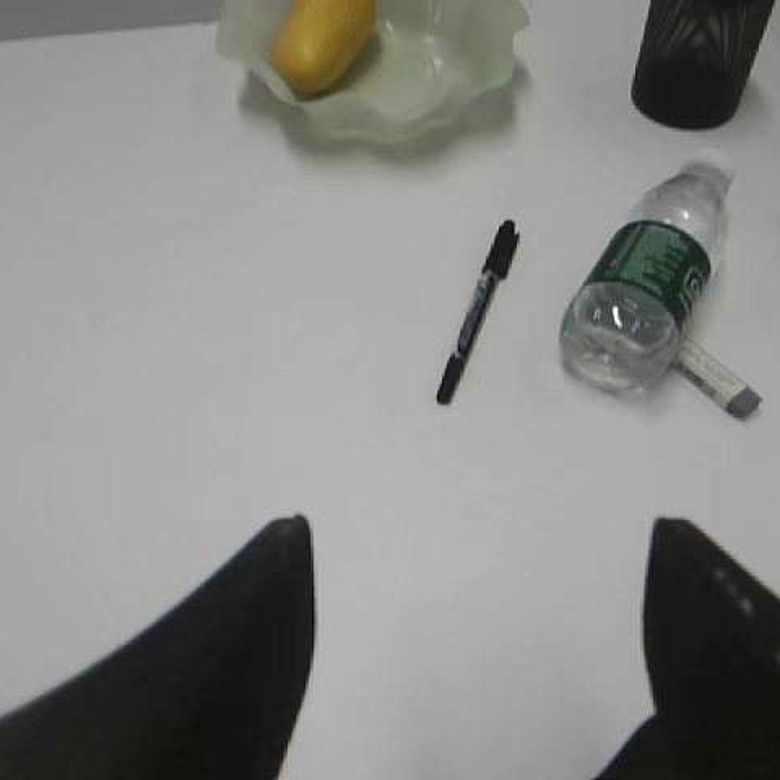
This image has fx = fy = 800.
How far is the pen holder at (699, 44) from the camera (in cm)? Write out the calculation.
True size: about 7.3 cm
Opposite edges: (642, 46), (749, 69)
Size in the image = sqrt((749 - 642)^2 + (69 - 46)^2) = 109 px
Depth = focal length * true size / size in the image = 800 * 7.3 / 109 = 53.6 cm
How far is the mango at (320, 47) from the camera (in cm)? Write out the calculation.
True size: about 6.2 cm
Opposite edges: (273, 47), (361, 47)
Size in the image = 361 - 273 = 88 px
Depth = focal length * true size / size in the image = 800 * 6.2 / 88 = 56.4 cm
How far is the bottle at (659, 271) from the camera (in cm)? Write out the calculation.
True size: about 5.4 cm
Opposite edges: (608, 246), (701, 293)
Size in the image = sqrt((701 - 608)^2 + (293 - 246)^2) = 104 px
Depth = focal length * true size / size in the image = 800 * 5.4 / 104 = 41.5 cm
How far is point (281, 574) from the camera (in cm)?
10.1
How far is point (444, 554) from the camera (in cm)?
37.4
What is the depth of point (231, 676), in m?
0.085
